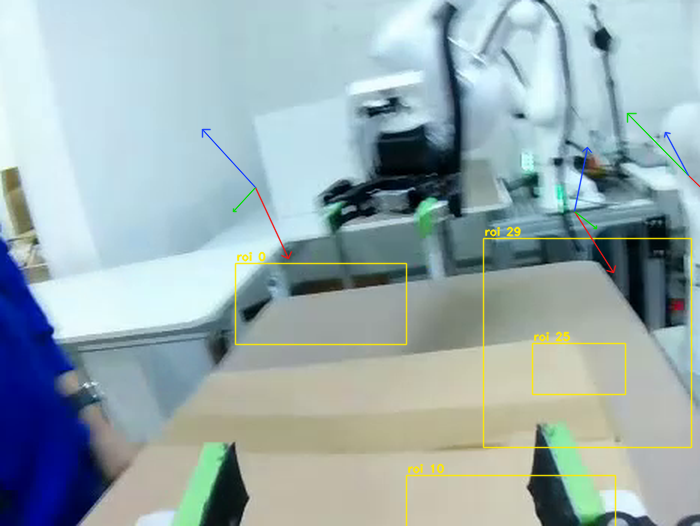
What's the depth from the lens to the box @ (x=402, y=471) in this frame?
~309 mm
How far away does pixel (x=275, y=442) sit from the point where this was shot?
~369 mm
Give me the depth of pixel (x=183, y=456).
~378 mm
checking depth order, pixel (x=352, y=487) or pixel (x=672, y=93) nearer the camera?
Pixel (x=352, y=487)
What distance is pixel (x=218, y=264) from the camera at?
~1374 mm
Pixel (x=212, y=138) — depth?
~2978 mm
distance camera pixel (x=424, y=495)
~284 mm
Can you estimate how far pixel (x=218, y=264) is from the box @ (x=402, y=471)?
~1136 mm
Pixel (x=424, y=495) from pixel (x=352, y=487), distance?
~45 mm
